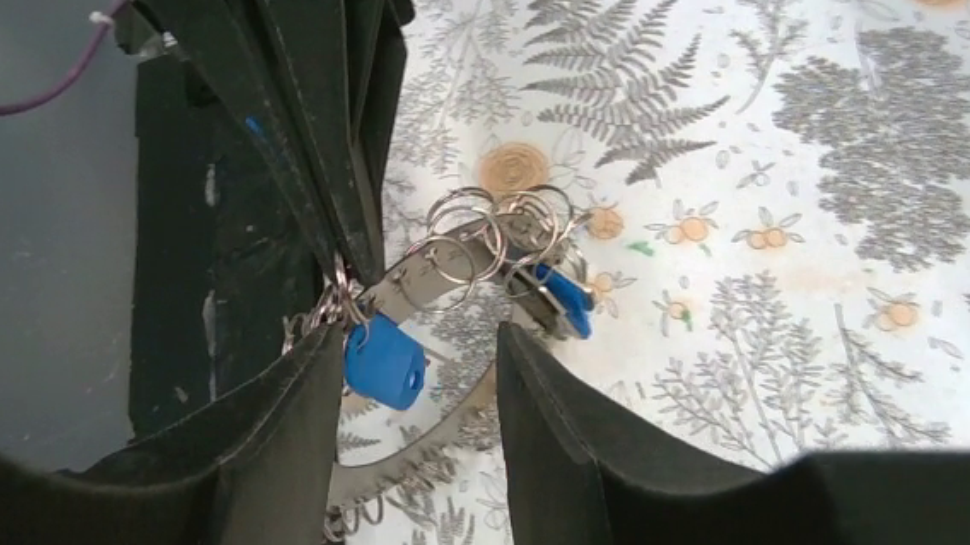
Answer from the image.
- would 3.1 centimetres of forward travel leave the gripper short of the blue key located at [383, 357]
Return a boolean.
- False
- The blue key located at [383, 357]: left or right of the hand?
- Left.
